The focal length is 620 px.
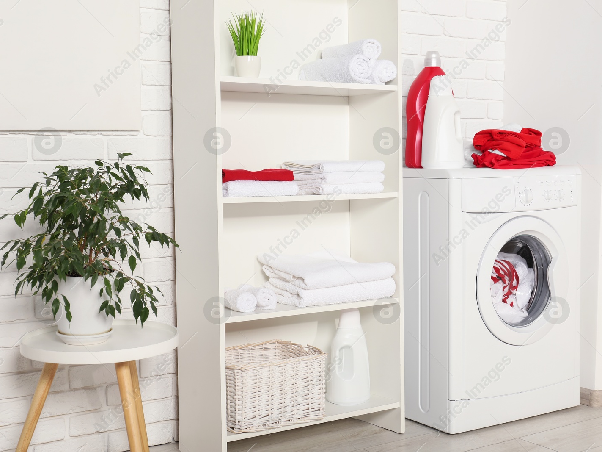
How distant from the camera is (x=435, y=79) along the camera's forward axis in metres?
2.17

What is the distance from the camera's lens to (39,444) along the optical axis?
1862 millimetres

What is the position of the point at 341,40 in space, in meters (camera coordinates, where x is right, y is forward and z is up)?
(0.15, 2.25, 0.67)

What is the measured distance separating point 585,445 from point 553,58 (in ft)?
4.71

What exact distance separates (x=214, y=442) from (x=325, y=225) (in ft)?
2.80

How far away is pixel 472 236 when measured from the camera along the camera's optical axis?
2.00 metres

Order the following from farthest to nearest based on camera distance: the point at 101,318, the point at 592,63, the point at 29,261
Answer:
the point at 592,63
the point at 29,261
the point at 101,318

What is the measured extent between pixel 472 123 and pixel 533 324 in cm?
91

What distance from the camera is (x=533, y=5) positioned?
8.34ft

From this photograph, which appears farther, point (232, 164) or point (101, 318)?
point (232, 164)

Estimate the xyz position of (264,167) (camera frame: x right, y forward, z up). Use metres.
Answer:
(-0.13, 2.12, 0.20)

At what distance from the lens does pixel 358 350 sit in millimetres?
2070

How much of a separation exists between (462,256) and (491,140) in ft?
1.53

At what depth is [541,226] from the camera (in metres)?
2.12

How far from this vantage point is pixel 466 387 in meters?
2.03

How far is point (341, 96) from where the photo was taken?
2.25 metres

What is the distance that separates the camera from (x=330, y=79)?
2004 millimetres

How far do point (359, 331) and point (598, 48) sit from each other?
1.34 meters

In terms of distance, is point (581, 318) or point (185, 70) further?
point (581, 318)

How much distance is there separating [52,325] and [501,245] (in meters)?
1.41

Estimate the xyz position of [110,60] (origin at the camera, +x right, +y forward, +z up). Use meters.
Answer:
(-0.58, 1.89, 0.50)

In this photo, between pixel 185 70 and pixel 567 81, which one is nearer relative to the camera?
pixel 185 70

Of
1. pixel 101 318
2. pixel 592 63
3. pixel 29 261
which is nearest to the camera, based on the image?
pixel 101 318
